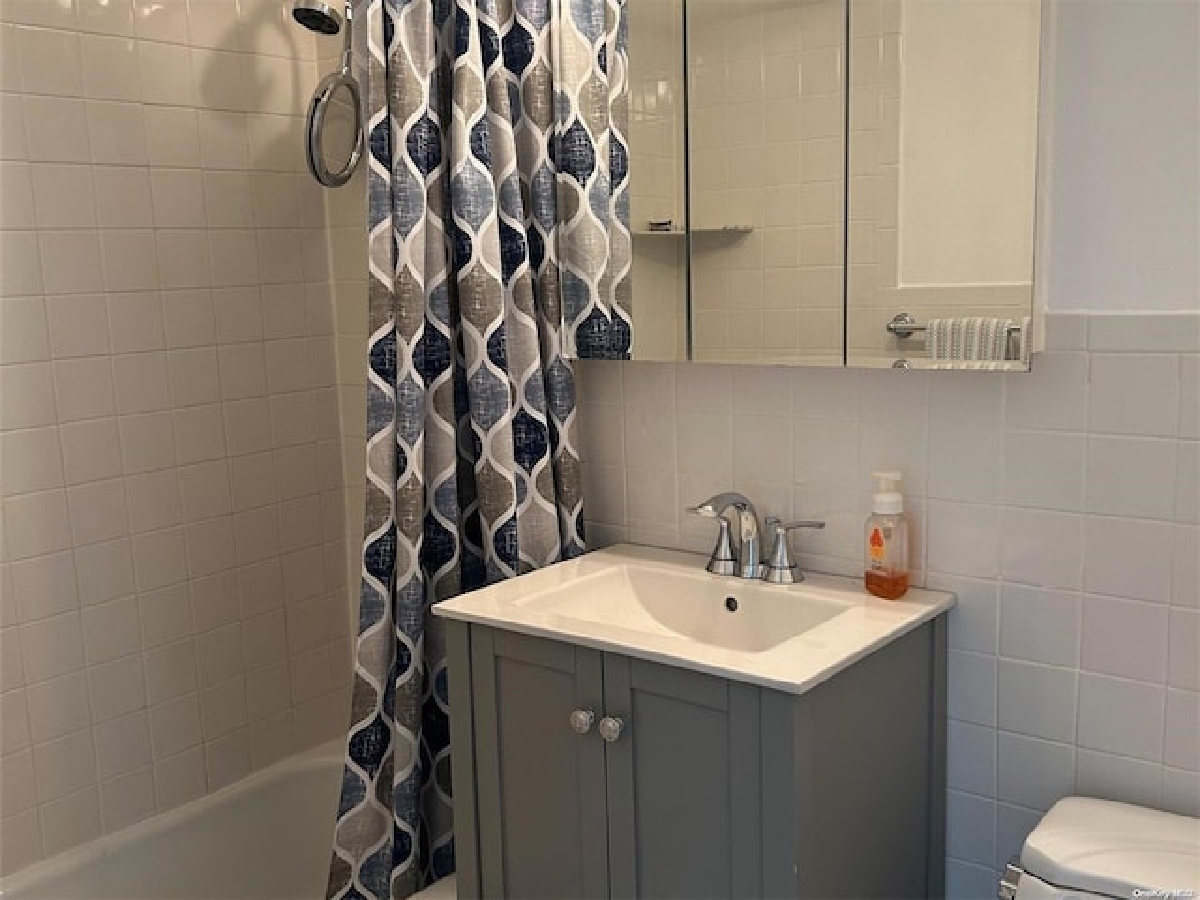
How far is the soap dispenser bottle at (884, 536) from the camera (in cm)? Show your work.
Opposite edges: (887, 472), (887, 599)
True size ≈ 17.6 cm
Size in pixels = 599 - 472 = 127 px
Focal length ≈ 1240 px
Distance = focal length · true size / size in pixels = 1240 · 17.6 / 127 = 171.8 cm
